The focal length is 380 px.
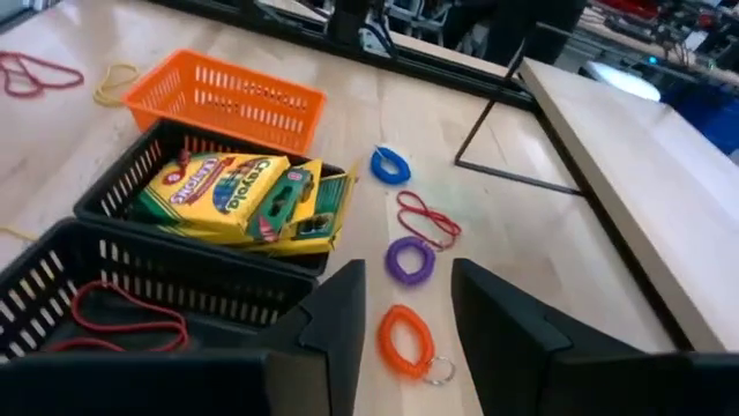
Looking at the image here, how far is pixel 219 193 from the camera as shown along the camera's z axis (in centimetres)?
25.7

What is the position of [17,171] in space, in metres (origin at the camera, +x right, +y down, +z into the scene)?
(-0.275, -0.029, 0.287)

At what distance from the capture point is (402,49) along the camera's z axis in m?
0.66

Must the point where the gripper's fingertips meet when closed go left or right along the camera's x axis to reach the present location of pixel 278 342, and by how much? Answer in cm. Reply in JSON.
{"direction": "left", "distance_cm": 2.5}

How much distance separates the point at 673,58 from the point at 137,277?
2.93 m

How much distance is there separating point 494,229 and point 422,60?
380 mm

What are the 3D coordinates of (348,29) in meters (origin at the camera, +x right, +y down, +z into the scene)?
(-0.036, -0.283, 0.585)

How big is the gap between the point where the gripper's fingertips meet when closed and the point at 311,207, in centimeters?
15.8

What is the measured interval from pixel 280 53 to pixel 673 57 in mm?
2638

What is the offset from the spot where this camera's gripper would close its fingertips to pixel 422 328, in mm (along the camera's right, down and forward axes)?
(29, 75, 182)

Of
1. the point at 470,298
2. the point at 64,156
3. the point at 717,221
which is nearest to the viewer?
the point at 470,298

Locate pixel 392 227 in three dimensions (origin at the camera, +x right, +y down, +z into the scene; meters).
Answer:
(0.021, 0.018, 0.370)

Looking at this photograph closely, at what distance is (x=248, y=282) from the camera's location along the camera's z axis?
238 millimetres

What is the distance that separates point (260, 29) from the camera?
570 millimetres

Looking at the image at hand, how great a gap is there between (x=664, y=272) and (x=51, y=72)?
1.784 feet

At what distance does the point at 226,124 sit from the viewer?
0.40 meters

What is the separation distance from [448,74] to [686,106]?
9.202 feet

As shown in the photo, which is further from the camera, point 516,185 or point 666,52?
point 666,52

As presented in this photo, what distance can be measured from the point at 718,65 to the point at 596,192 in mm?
3061

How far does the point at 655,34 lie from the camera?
7.558 feet

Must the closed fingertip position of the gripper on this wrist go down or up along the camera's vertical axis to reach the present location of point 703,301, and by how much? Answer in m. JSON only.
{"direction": "down", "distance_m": 0.029}

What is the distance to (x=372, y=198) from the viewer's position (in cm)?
39.1

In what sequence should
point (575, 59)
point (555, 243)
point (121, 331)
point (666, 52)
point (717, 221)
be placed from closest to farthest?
1. point (121, 331)
2. point (717, 221)
3. point (555, 243)
4. point (666, 52)
5. point (575, 59)

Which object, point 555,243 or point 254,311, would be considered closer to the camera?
point 254,311

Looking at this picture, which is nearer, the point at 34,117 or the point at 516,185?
the point at 34,117

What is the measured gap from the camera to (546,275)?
38.9 cm

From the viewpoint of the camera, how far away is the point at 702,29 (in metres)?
2.46
